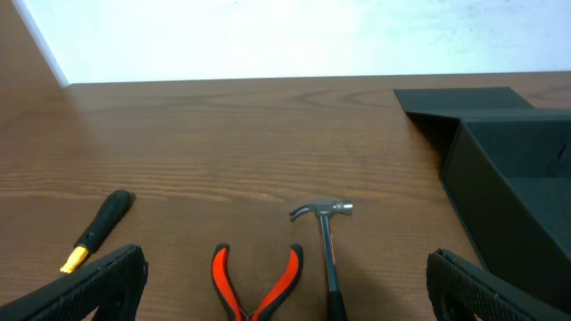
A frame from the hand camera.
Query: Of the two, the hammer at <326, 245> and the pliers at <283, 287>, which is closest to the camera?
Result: pliers
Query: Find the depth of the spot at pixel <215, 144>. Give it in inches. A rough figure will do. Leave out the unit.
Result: 17
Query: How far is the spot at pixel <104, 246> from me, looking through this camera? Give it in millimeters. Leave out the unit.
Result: 293
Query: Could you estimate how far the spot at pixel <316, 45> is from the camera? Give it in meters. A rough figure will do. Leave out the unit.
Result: 0.56
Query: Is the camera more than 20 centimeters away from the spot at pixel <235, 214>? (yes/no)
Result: Yes
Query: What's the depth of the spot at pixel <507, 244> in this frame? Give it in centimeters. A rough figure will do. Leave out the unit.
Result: 23
